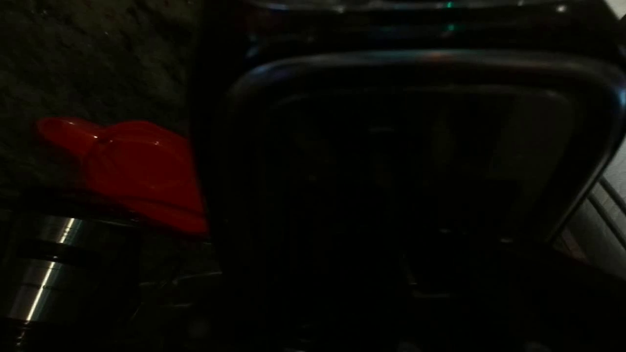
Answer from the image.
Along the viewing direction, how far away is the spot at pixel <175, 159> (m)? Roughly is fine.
0.41 m.
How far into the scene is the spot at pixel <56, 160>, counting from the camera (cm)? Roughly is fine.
42 cm.
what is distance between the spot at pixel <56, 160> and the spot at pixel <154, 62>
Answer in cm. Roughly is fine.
19 cm.
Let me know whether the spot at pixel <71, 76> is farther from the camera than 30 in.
Nope.
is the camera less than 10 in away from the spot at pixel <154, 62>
Nope.
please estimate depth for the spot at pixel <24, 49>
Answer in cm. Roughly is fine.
32 cm.
